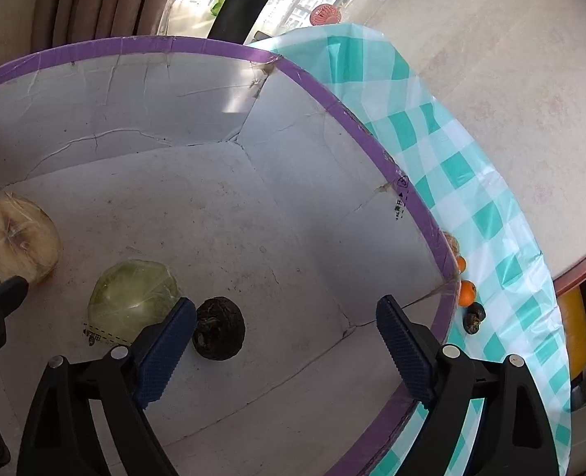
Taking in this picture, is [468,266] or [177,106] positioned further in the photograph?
[468,266]

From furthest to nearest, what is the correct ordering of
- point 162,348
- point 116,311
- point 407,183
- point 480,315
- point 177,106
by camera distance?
point 480,315 → point 177,106 → point 407,183 → point 116,311 → point 162,348

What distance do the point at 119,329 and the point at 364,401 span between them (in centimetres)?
12.9

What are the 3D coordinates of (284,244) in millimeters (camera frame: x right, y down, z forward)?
(-8, 6, 236)

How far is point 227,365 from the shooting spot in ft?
0.52

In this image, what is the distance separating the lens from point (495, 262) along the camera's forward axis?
0.36m

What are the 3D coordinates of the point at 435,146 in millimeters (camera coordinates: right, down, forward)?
(269, -170, 400)

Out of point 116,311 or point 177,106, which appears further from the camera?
point 177,106

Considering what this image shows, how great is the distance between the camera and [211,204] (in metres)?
0.22

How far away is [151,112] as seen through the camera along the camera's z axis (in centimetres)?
18.2

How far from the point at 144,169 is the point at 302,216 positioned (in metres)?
0.16

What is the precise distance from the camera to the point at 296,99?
207mm

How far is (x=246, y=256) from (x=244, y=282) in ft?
0.08

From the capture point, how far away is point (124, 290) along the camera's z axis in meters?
0.12

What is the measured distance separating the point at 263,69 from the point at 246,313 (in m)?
0.22

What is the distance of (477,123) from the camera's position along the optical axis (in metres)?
0.68

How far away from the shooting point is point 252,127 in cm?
25.3

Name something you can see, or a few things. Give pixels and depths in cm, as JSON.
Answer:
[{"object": "dark shrivelled fruit", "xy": [219, 328], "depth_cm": 13.6}, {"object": "teal checked tablecloth", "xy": [471, 207], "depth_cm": 38.3}, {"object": "green fruit", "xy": [135, 300], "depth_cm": 11.9}]
